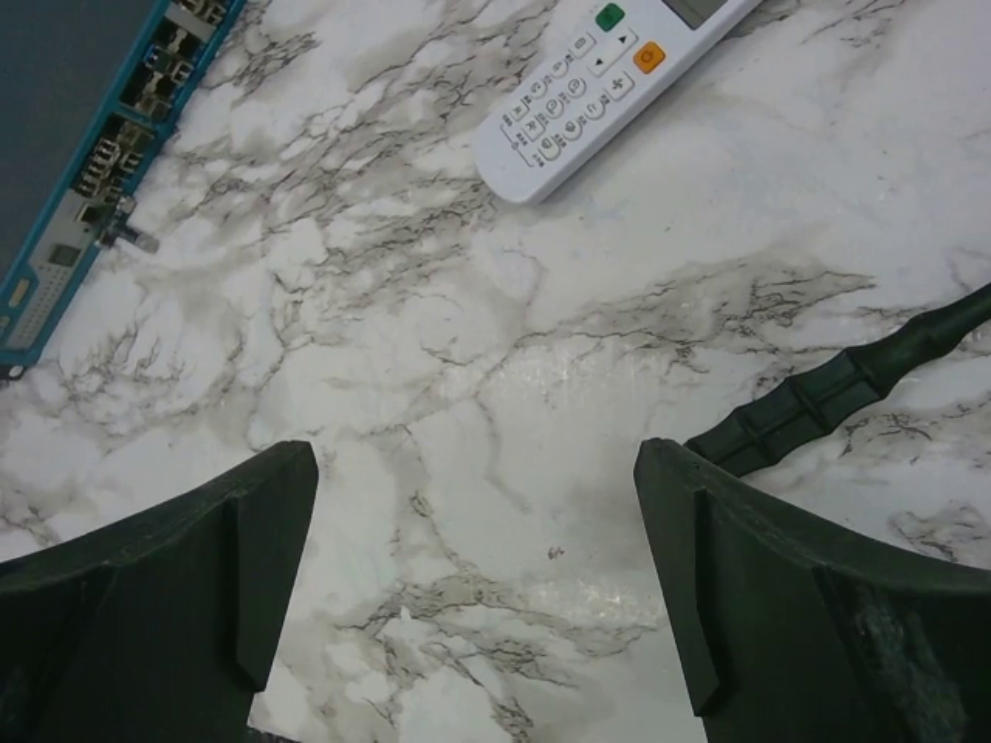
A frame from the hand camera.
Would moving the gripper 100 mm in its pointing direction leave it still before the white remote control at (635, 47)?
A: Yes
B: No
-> A
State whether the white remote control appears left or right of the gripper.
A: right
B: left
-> A
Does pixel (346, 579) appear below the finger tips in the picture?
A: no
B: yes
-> B
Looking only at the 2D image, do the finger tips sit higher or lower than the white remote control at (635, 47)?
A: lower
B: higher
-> A
